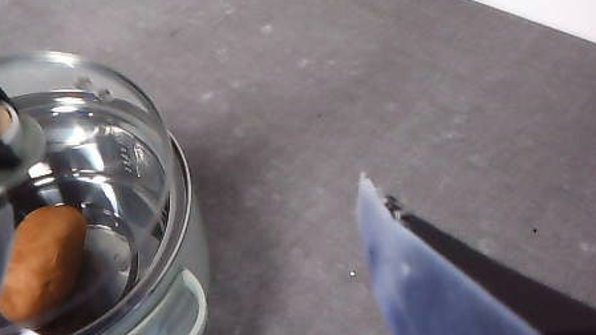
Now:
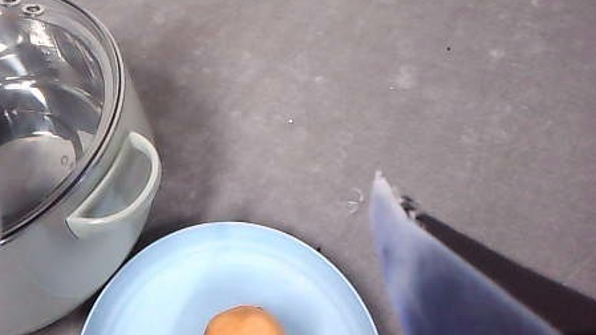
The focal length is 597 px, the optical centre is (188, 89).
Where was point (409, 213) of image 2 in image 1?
on the gripper
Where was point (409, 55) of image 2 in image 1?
[491, 228]
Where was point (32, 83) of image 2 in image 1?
[105, 179]
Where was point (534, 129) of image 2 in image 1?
out of view
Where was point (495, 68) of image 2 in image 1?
[583, 264]
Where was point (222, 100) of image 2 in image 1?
[285, 233]
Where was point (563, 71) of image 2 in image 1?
out of view
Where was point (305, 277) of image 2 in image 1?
out of view
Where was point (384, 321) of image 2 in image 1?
out of view
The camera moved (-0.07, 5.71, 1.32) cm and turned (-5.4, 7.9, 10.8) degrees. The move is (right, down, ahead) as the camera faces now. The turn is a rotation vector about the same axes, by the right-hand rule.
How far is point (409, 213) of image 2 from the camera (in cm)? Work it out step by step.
Same point in image 1: it moves with the camera, so can't triangulate
Depth by eye ≈ 11.6 cm
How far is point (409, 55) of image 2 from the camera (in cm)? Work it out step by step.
Same point in image 1: (491, 228)
Lens distortion: small
Corrected for the turn = (491, 228) rotated by (5.4, -7.9, -10.8) degrees = (405, 116)
Parallax in y = 116 - 55 = 61 px
Pixels from centre = 116 - 89 = 27 px
Depth = (focal length * move down - pixels from centre * move ahead) / parallax = (597 * 5.71 - 27 * 1.32) / 61 = (3408.87 - 35.64) / 61 = 3373.23 / 61 = 55.3 cm
